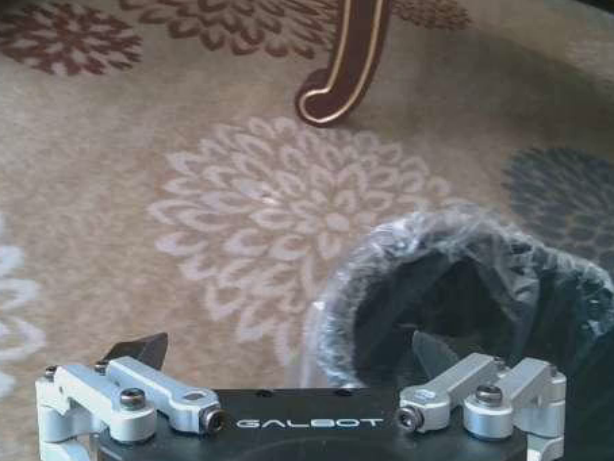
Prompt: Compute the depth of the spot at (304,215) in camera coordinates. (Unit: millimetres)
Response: 670 millimetres.

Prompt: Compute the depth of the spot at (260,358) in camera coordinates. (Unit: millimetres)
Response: 514 millimetres.

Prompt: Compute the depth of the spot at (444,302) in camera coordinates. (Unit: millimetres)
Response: 315 millimetres.

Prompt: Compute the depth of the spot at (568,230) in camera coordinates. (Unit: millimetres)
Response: 812 millimetres.

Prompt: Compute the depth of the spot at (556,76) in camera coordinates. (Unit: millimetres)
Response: 1213 millimetres.

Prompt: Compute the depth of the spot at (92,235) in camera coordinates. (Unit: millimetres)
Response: 551 millimetres.

